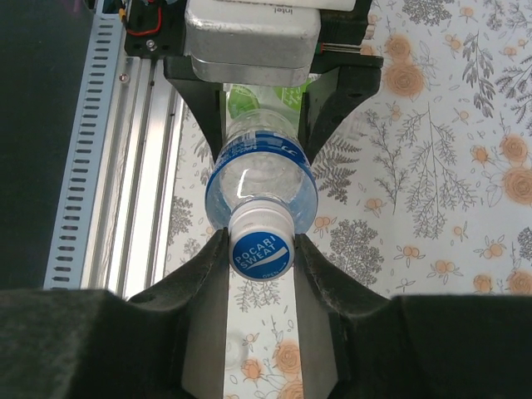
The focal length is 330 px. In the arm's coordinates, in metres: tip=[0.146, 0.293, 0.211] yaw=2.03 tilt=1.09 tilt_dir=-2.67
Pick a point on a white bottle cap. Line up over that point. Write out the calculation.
White bottle cap: at (262, 248)
Where the gripper would land: (263, 240)
Gap right in the image: about 0.000 m
Gap up in the image: about -0.004 m
Image right, in the arm's axes = (cos(yaw), sin(yaw)) = (cos(2.03), sin(2.03)) = (-0.443, 0.896)
Image up, in the arm's axes = (-sin(yaw), cos(yaw)) = (-0.896, -0.443)
Move = gap right * image right + gap up * image up = 0.000 * (-0.443, 0.896) + (-0.004) * (-0.896, -0.443) = (0.004, 0.002) m
Goal = tip + move = (0.146, 0.293) + (0.004, 0.002) = (0.150, 0.295) m
Distance to move = sqrt(0.004^2 + 0.002^2) = 0.004 m
Already lined up (within 0.02 m)? 0.004 < 0.02, so yes
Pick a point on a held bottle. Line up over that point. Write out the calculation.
Held bottle: at (261, 174)
Where the gripper would land: (263, 240)
Gap right in the image: about -0.002 m
Gap up in the image: about 0.036 m
Image right, in the arm's axes = (cos(yaw), sin(yaw)) = (cos(2.03), sin(2.03)) = (-0.443, 0.896)
Image up, in the arm's axes = (-sin(yaw), cos(yaw)) = (-0.896, -0.443)
Move = gap right * image right + gap up * image up = -0.002 * (-0.443, 0.896) + 0.036 * (-0.896, -0.443) = (-0.031, -0.018) m
Goal = tip + move = (0.146, 0.293) + (-0.031, -0.018) = (0.115, 0.275) m
Distance to move = sqrt((-0.031)^2 + (-0.018)^2) = 0.036 m
Already lined up (within 0.02 m)? 0.036 >= 0.02, so no
